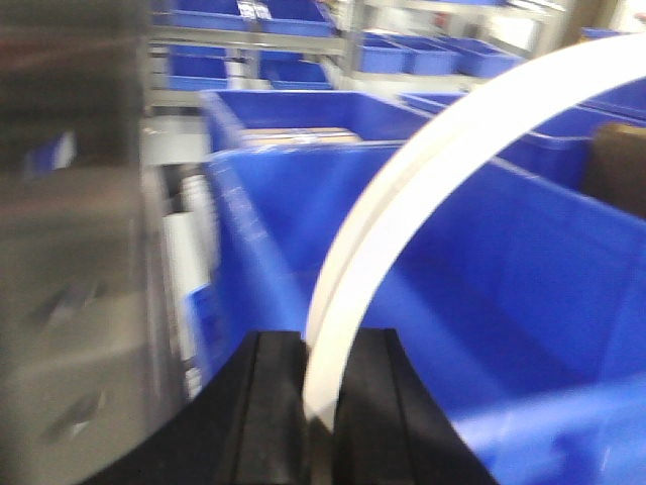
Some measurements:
I wonder if the white curved PVC pipe at (404, 193) is further away from the camera than pixel (281, 125). Write 1 for yes and 0 for no.

0

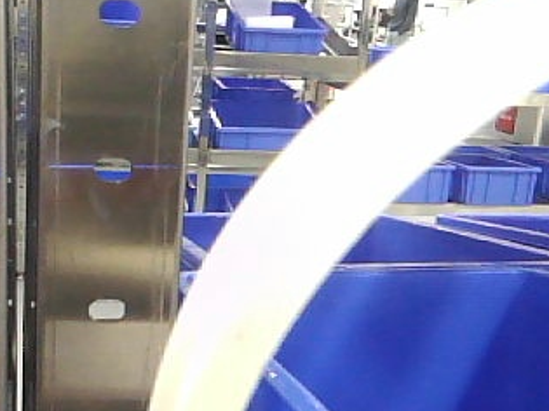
I wonder if the white curved PVC pipe at (314, 201) is further away from the camera than pixel (433, 305). Write 1 for yes and 0 for no.

0

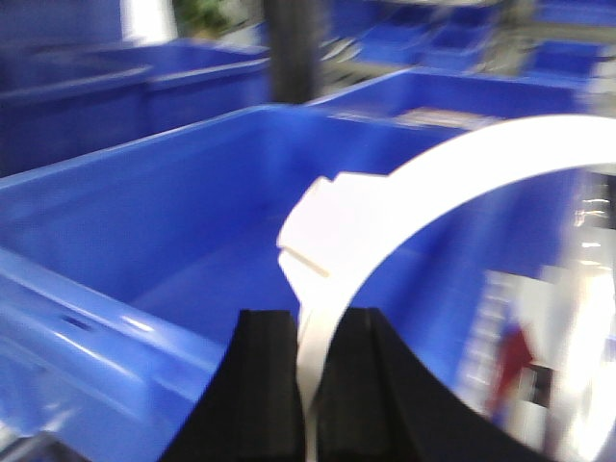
I wonder if the open blue plastic bin at (145, 202) is further away from the camera than pixel (194, 396). Write 1 for yes and 0 for no.

1

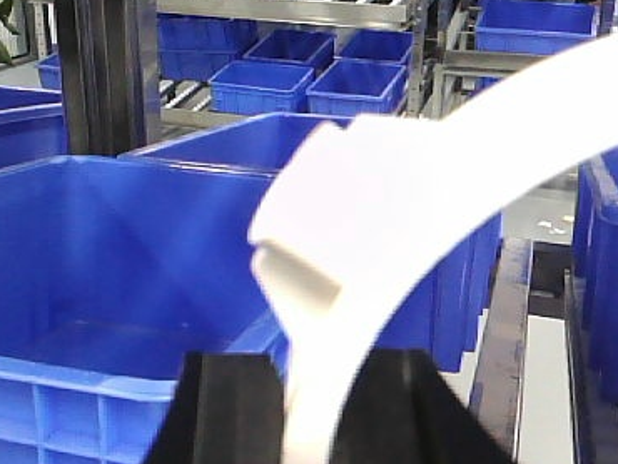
I wonder if the pipe at (436, 157) is further away from the camera than pixel (253, 204). Write 1 for yes and 0 for no.

0

